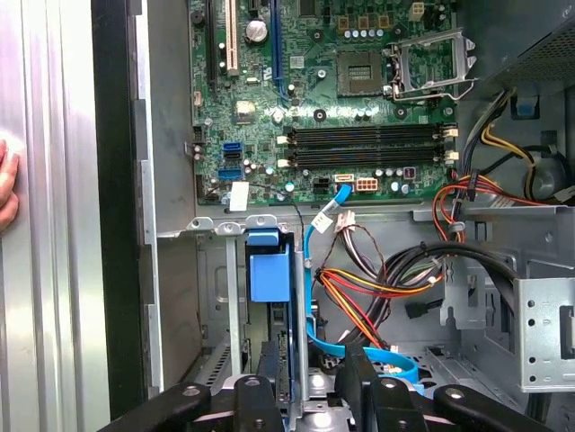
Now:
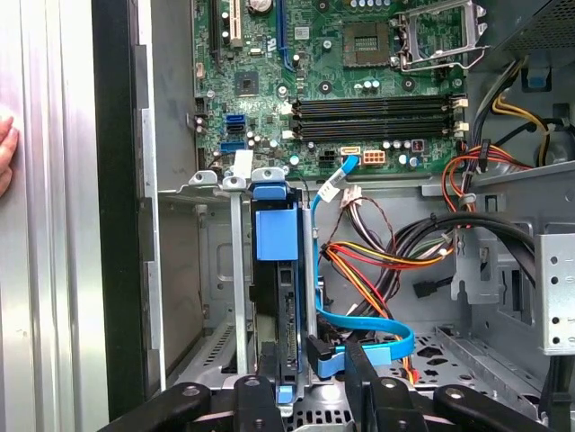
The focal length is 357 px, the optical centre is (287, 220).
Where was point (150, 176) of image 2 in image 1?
[149, 225]
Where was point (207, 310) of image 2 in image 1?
[205, 330]
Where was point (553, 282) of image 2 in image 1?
[530, 324]
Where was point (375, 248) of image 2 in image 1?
[367, 274]
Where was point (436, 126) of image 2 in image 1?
[427, 154]
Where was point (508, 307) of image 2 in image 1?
[496, 329]
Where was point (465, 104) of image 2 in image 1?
[455, 134]
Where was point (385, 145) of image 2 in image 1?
[378, 172]
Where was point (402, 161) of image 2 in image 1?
[395, 188]
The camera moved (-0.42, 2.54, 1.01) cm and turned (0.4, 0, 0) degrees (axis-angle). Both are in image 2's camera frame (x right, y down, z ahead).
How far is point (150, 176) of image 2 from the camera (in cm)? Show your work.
Match in image 1: (149, 225)
Lens distortion: small
Without the rotation = (149, 225) rotated by (-0.4, 0, 0) degrees = (149, 227)
Parallax in y = 227 - 176 = 51 px
Pixels from centre = 227 - 220 = 7 px
Depth = (focal length × move down - pixels from centre × move ahead) / parallax = (357 × 2.54 - 7 × 1.01) / 51 = (906.78 - 7.07) / 51 = 899.71 / 51 = 17.6 cm
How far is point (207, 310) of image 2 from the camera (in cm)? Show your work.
Match in image 1: (205, 330)
Lens distortion: small
Without the rotation = (205, 330) rotated by (-0.4, 0, 0) degrees = (205, 333)
Parallax in y = 333 - 310 = 23 px
Pixels from centre = 333 - 220 = 113 px
Depth = (focal length × move down - pixels from centre × move ahead) / parallax = (357 × 2.54 - 113 × 1.01) / 23 = (906.78 - 114.13) / 23 = 792.65 / 23 = 34.5 cm
